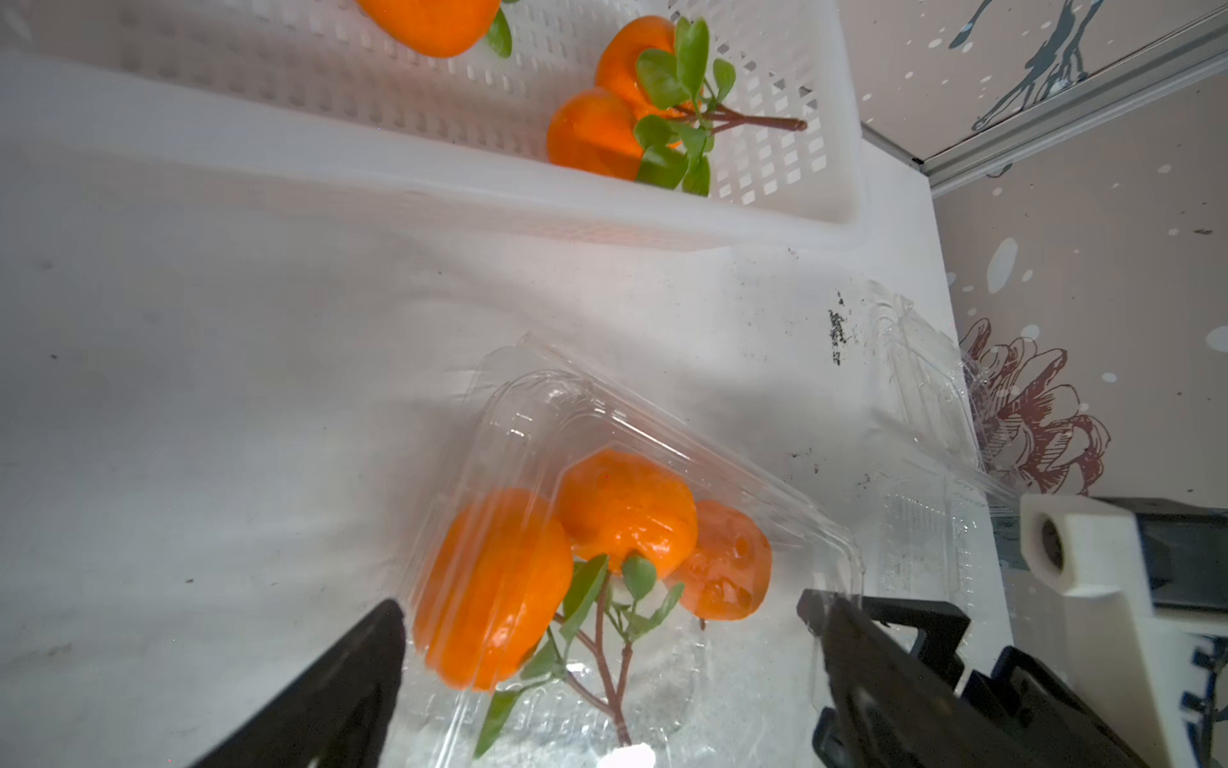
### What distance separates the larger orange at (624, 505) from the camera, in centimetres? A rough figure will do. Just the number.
18

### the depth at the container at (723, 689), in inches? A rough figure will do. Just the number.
10

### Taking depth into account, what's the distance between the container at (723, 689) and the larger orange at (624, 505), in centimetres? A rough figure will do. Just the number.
16

